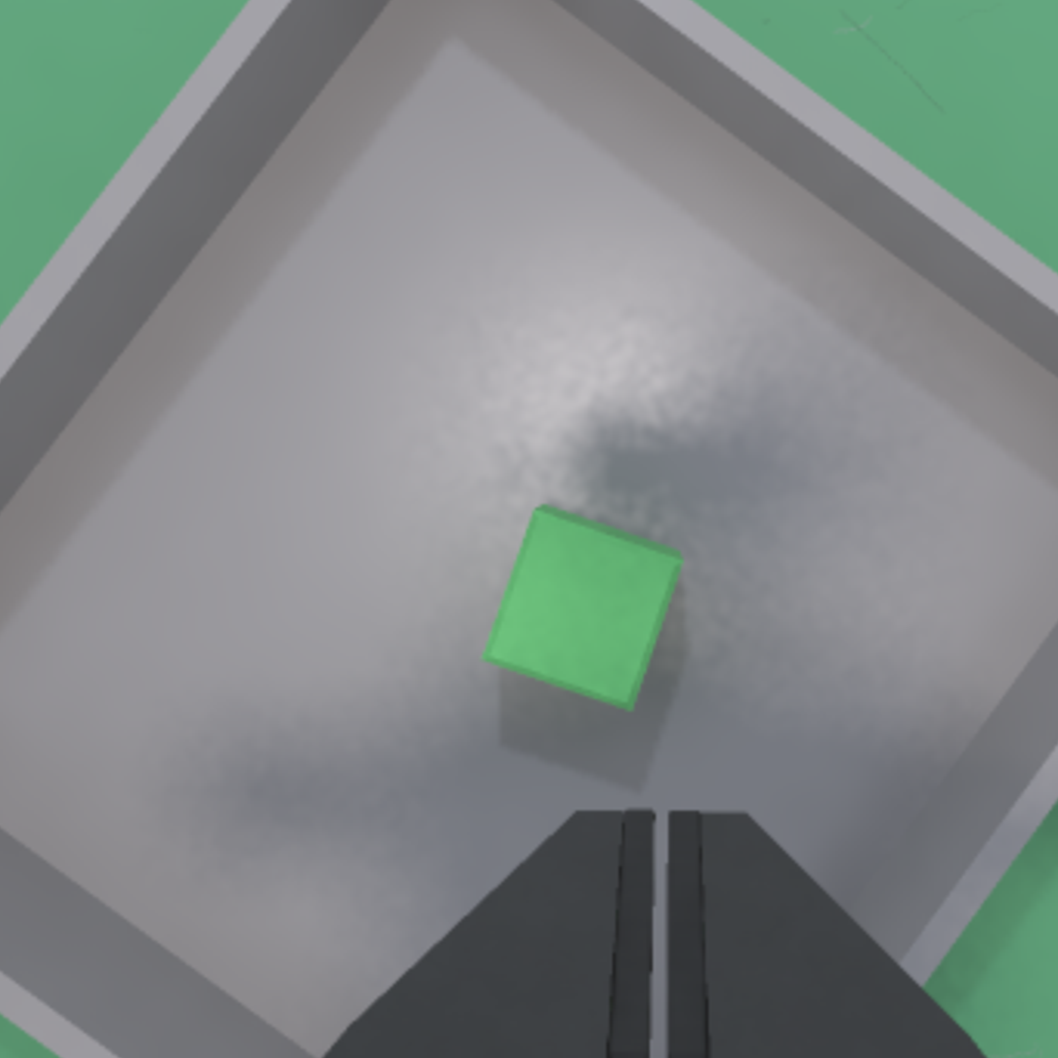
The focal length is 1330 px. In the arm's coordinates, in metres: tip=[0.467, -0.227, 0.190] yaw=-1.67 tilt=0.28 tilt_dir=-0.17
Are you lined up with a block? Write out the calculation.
Block: pixel (583, 607)
Going straight down, the gripper lands at: (651, 642)
Offset right in the image: about -0.010 m
Offset up in the image: about 0.008 m
Image right, in the arm's axes = (cos(yaw), sin(yaw)) = (cos(-1.67), sin(-1.67)) = (-0.099, -0.995)
Image up, in the arm's axes = (-sin(yaw), cos(yaw)) = (0.995, -0.099)
Move = offset right * image right + offset up * image up = -0.010 * (-0.099, -0.995) + 0.008 * (0.995, -0.099) = (0.009, 0.009) m
Goal = tip + move = (0.467, -0.227) + (0.009, 0.009) = (0.476, -0.218) m
Length of the move = sqrt(0.009^2 + 0.009^2) = 0.013 m
Lined up (within 0.02 m)? 0.013 < 0.02, so yes
